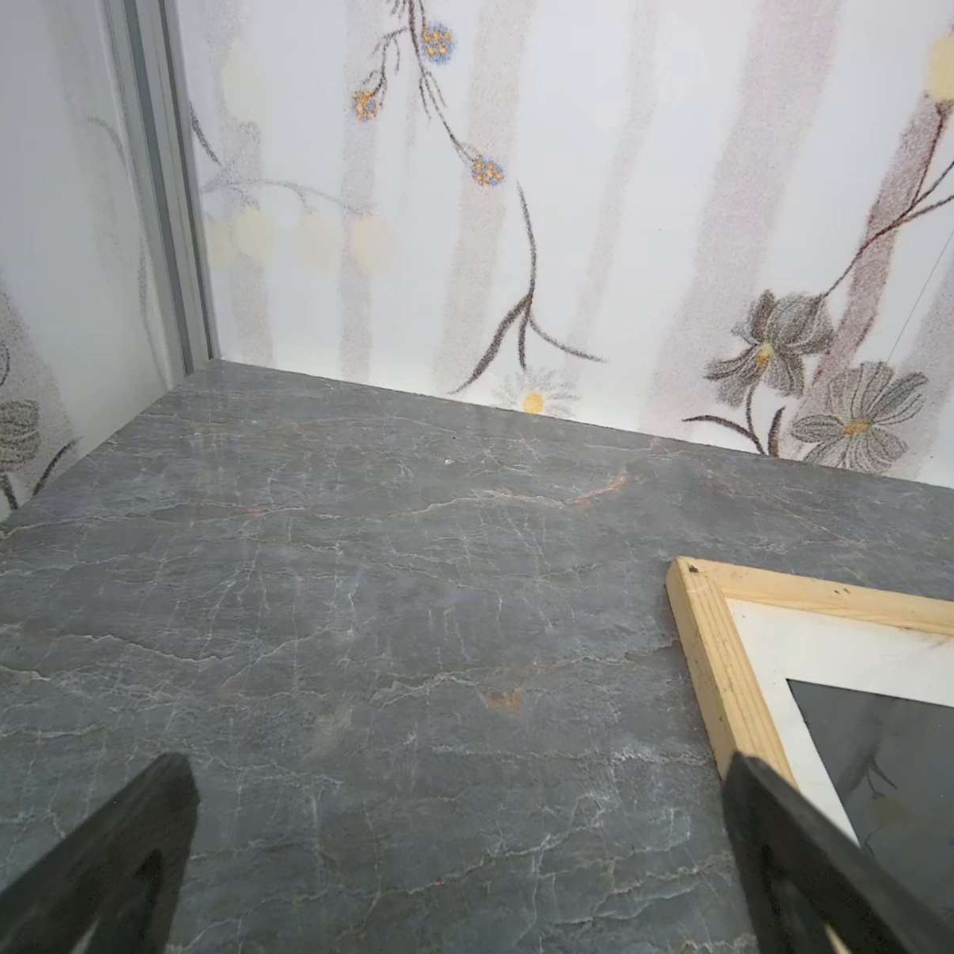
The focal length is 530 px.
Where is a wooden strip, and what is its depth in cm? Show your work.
Location: (727, 690)
Endpoints: (694, 685), (751, 666)
Size in the image = sqrt((751 - 694)^2 + (685 - 666)^2) = 60 px
True size ≈ 2.7 cm
Depth = focal length * true size / size in the image = 530 * 2.7 / 60 = 23.9 cm
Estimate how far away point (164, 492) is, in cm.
32.4
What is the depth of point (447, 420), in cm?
43.8
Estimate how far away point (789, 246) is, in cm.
41.6
